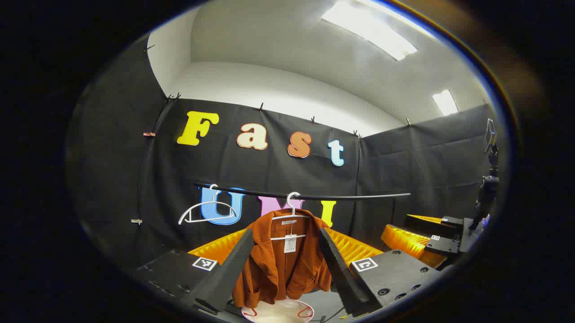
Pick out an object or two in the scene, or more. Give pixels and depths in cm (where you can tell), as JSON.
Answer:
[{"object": "hanger", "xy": [288, 199]}, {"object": "rust jacket", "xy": [280, 260], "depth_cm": 40.2}, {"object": "hamper", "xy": [276, 312]}]

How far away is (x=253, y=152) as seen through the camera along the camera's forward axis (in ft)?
3.316

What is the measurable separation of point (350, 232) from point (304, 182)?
649 millimetres

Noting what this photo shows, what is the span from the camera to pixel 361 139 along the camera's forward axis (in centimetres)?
112.6

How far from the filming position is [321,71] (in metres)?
1.810

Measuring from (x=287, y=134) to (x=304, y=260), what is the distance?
0.990 meters

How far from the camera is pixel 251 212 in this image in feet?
2.876

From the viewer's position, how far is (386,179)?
2.931 ft

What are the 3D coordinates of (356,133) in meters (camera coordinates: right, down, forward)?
(0.676, -0.352, 1.274)

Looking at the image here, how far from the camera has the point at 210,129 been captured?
37.45 inches

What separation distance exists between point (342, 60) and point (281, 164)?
2.022 m

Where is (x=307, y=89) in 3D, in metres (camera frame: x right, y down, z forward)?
(0.281, -1.227, 1.787)

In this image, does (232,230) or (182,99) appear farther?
(182,99)

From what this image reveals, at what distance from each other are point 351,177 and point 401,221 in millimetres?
565

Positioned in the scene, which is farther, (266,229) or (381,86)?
(381,86)

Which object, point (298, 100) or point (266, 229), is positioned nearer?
point (266, 229)

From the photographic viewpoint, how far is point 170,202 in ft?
2.344

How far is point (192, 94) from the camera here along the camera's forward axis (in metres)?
1.155
